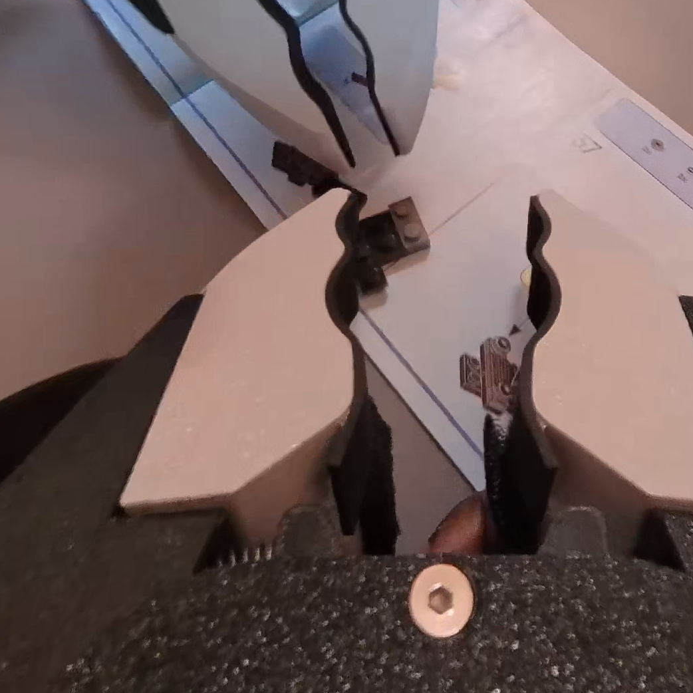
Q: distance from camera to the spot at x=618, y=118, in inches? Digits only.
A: 6.1
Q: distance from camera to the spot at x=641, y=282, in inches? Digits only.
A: 3.4
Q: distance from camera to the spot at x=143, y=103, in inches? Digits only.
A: 7.8
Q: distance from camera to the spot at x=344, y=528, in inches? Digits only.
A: 5.6
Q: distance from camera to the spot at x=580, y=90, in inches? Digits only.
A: 6.3
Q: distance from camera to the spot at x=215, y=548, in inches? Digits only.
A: 2.8
